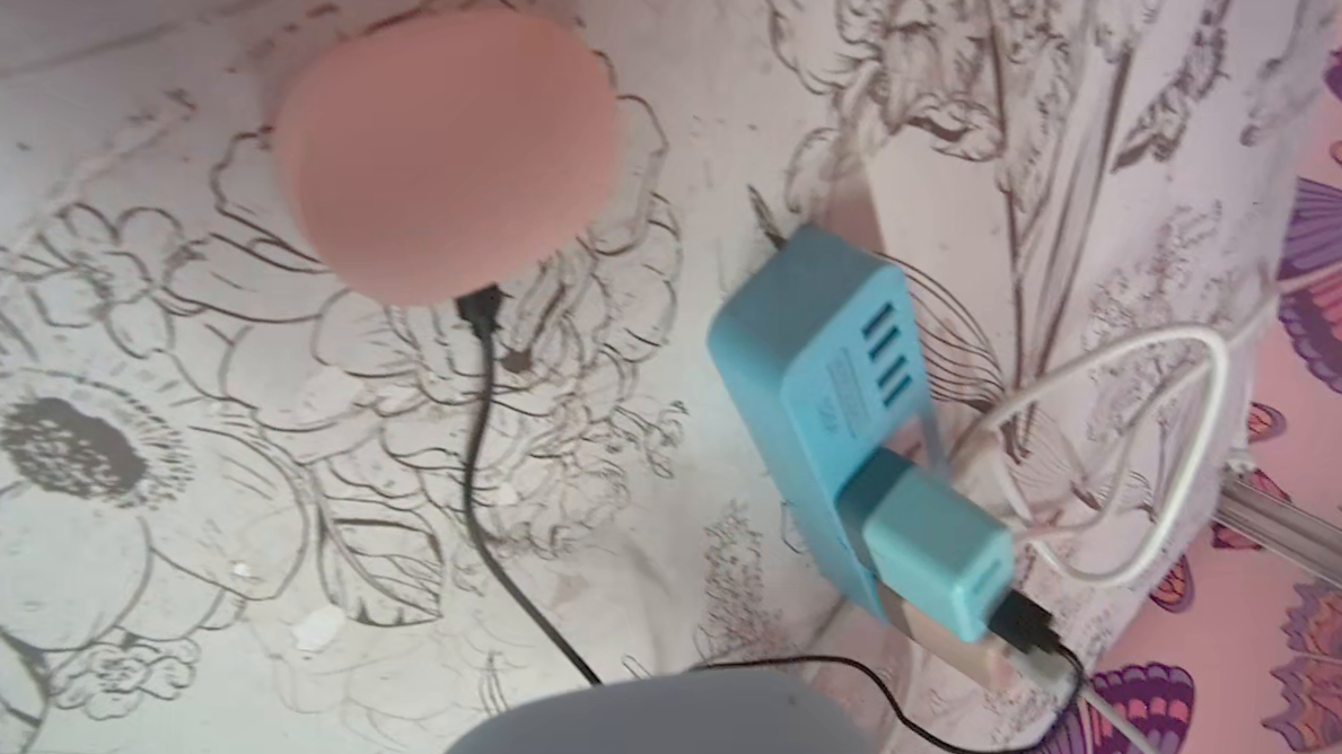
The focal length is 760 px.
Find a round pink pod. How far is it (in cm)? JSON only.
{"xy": [445, 129], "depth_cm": 12.3}
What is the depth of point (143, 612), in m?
0.152
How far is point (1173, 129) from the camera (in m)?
0.343
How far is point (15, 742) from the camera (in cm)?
14.7
